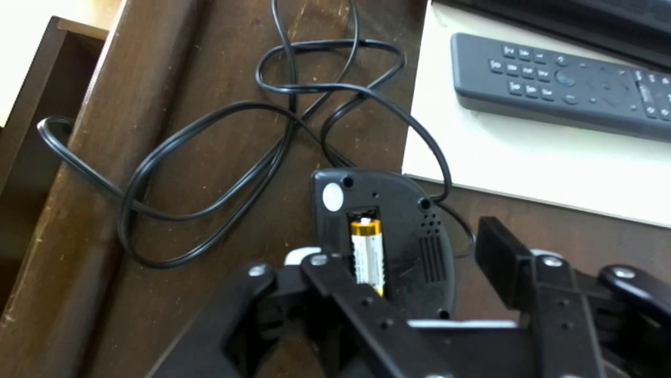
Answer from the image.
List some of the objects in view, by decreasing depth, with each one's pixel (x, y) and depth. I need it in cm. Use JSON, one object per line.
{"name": "white paper sheet", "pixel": [621, 177], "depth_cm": 23.8}
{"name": "black power cable", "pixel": [304, 100], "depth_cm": 22.8}
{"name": "black remote control", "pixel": [490, 75], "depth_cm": 20.7}
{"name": "black electronic device", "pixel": [419, 274], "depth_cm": 18.4}
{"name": "AA battery", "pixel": [366, 233], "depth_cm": 17.8}

